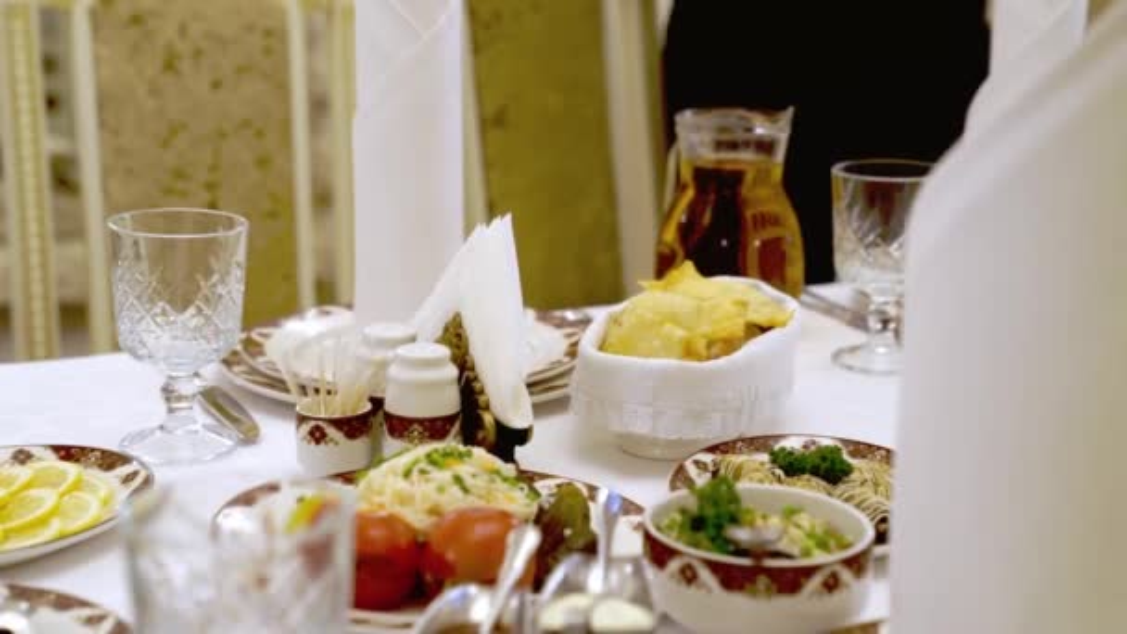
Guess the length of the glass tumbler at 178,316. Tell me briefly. That's around 17 cm.
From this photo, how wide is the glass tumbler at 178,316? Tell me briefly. Around 8 cm across.
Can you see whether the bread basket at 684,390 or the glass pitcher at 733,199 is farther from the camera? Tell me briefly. The glass pitcher sits farther back.
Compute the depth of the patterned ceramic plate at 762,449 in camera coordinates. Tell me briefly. Around 136 cm.
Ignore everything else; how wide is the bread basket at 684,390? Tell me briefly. My estimate is 15 cm.
